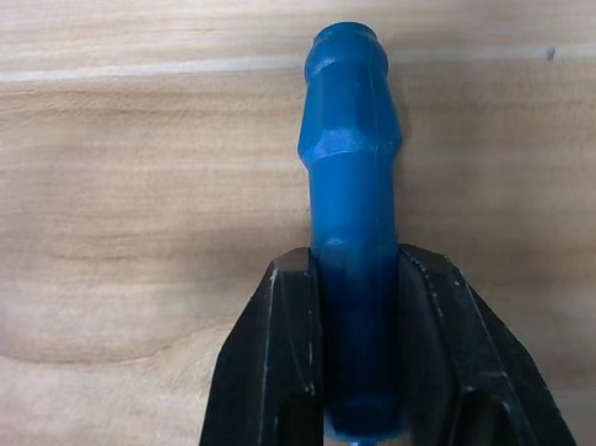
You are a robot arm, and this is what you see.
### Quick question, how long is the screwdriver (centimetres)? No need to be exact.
9 centimetres

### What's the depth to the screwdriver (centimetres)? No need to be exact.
9 centimetres

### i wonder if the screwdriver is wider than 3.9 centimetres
no

